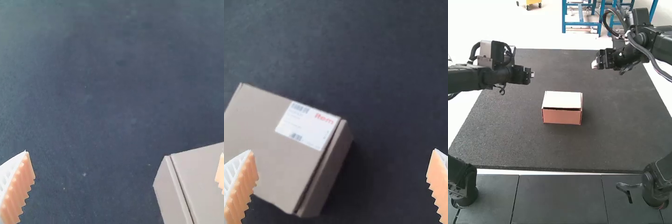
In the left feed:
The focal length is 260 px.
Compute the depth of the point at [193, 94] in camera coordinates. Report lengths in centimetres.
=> Around 45 centimetres.
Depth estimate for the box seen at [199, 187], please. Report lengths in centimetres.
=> About 25 centimetres.
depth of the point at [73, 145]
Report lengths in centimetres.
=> 38 centimetres, roughly.
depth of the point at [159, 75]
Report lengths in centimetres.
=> Estimated at 47 centimetres.
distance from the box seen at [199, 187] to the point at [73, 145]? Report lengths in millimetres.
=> They're about 198 millimetres apart.
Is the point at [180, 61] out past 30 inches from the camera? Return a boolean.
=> false
